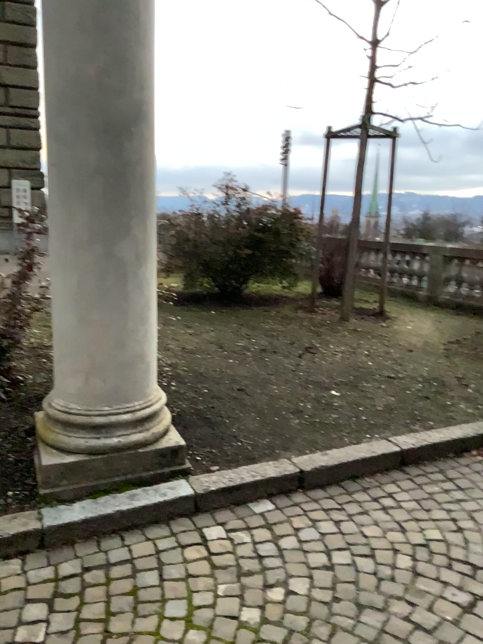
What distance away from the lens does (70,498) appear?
2.53m

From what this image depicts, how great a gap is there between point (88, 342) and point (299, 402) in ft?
5.61

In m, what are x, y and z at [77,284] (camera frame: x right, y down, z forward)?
(-0.77, -0.15, 2.53)

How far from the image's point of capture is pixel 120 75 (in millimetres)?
2406

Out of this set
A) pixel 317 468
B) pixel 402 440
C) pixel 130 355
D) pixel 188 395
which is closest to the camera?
pixel 130 355

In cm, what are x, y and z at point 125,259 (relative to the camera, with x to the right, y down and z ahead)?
(-56, -27, 260)

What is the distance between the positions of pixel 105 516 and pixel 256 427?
117cm

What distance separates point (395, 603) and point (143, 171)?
217cm

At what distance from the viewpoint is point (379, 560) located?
228 cm

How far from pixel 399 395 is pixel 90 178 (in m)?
2.73

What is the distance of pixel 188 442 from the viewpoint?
312 cm

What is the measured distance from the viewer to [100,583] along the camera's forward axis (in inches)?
83.0

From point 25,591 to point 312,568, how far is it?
1.14 m

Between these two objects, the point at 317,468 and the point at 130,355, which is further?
the point at 317,468

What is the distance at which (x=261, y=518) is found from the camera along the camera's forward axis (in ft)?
8.43

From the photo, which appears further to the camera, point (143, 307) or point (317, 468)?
point (317, 468)

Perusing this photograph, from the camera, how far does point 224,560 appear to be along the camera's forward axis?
2.26 meters

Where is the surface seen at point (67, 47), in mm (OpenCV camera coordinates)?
(-757, -1172, 2334)

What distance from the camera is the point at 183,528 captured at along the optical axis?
2.47 m

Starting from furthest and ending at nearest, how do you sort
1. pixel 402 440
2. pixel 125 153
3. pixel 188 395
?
pixel 188 395 → pixel 402 440 → pixel 125 153

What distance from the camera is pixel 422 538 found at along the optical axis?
96.3 inches

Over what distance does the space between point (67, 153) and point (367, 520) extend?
88.0 inches
